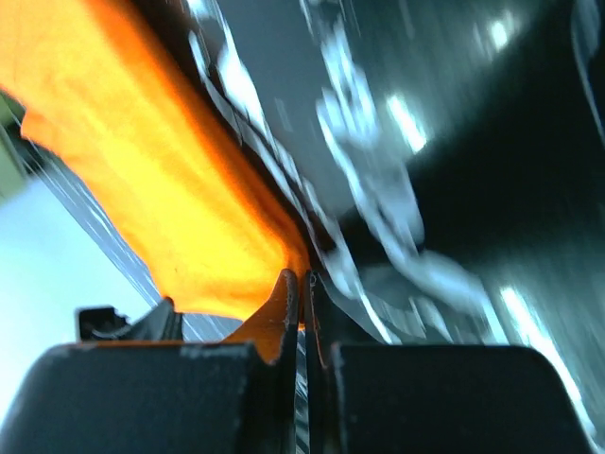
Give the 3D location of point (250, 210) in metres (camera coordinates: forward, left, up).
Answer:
(0.141, 0.021, 0.008)

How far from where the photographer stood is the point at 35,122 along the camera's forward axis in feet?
0.751

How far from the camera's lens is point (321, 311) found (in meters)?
0.100

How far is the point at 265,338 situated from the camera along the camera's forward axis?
0.271 ft

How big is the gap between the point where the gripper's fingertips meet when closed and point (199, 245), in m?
0.068

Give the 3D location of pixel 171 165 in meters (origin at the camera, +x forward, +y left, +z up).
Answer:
(0.157, 0.057, 0.028)

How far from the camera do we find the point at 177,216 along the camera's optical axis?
0.185m

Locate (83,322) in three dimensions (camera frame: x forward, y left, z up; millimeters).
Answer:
(394, 239, -98)

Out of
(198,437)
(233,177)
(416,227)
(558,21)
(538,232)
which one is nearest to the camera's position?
(198,437)

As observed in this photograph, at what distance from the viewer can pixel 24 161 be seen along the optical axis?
529 millimetres

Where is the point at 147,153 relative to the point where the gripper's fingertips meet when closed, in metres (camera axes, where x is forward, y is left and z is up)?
(0.013, 0.068, 0.053)

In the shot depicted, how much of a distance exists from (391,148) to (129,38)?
0.102m

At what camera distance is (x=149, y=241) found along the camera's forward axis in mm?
243

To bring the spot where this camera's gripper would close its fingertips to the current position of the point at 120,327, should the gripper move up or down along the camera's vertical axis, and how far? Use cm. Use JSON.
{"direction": "down", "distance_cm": 8.8}

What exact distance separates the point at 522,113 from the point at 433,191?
0.091 feet

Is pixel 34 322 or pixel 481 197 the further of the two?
pixel 34 322

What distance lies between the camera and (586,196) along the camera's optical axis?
0.221 ft

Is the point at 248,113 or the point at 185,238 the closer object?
the point at 248,113

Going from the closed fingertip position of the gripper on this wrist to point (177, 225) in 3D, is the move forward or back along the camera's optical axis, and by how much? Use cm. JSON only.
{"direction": "forward", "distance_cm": 4.4}

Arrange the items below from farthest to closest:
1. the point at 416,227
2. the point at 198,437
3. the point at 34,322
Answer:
the point at 34,322 → the point at 416,227 → the point at 198,437

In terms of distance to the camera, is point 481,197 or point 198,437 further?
point 481,197

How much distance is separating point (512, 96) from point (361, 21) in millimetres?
34

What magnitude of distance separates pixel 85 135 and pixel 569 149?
21.2 cm

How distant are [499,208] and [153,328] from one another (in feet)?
0.952

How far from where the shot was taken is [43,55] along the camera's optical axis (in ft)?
0.572

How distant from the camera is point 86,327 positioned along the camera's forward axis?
0.392 meters

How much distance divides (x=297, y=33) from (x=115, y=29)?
8.0cm
